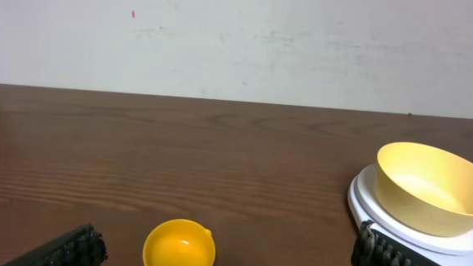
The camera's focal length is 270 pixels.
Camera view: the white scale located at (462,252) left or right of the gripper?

right

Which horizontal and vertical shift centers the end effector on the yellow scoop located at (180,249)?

Shift 5.0cm left and 13.4cm down.

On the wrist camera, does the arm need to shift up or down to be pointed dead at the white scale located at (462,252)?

I'd say down.

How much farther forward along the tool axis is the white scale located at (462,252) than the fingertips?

Roughly 12.3cm.

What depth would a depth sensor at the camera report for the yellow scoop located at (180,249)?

I'd say 26.6cm.

